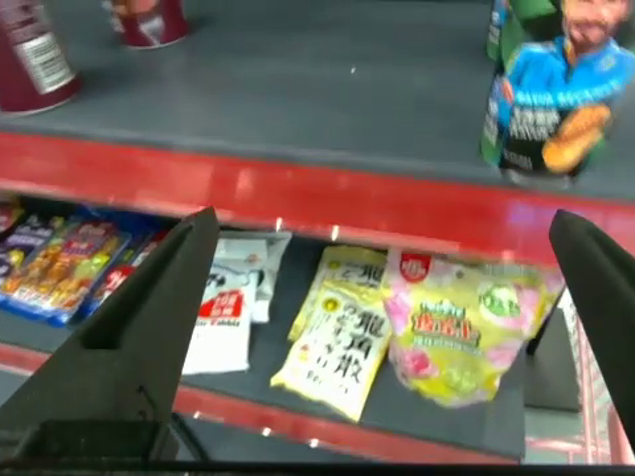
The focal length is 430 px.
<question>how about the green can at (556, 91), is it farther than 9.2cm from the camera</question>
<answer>yes</answer>
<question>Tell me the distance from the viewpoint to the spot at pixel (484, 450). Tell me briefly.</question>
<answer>It's about 51.4cm away.</answer>
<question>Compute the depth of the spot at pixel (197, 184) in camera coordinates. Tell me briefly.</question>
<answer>It's roughly 27.6cm from the lens.</answer>
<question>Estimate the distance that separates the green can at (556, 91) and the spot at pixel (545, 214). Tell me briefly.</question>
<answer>~6.4cm</answer>
